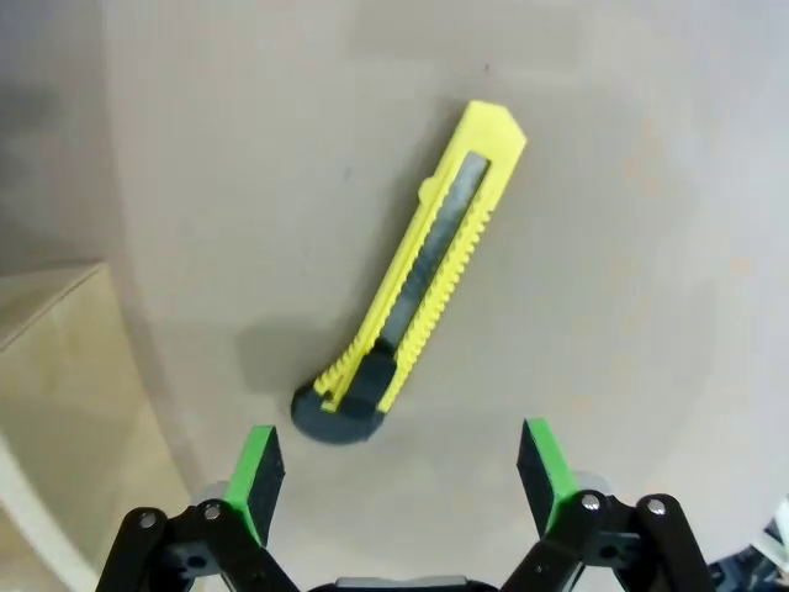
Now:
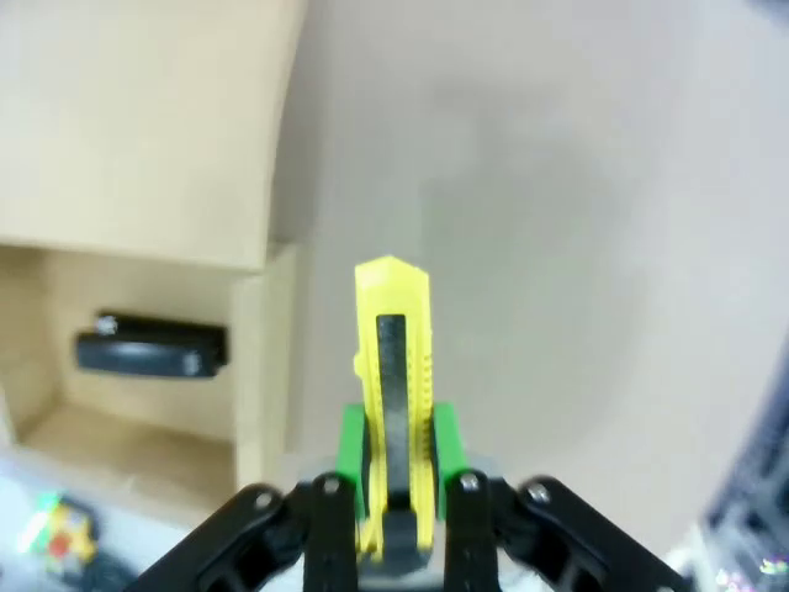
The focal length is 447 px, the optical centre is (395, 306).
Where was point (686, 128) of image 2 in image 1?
out of view
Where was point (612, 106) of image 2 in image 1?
out of view
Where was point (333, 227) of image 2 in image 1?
[152, 221]
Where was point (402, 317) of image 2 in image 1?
moved
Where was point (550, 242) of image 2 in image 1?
[564, 165]
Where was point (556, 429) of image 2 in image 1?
[605, 461]
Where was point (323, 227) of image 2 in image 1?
[137, 225]
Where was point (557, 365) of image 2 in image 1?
[601, 376]
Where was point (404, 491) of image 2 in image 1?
moved
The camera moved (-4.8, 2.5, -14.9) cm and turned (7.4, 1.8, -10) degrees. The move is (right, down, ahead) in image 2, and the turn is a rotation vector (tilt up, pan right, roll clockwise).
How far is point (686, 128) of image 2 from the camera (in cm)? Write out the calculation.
Same point in image 1: out of view, so can't triangulate
Depth by eye ≈ 27.3 cm
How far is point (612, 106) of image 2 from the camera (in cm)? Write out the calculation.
Same point in image 1: out of view, so can't triangulate
Depth by eye ≈ 26.9 cm
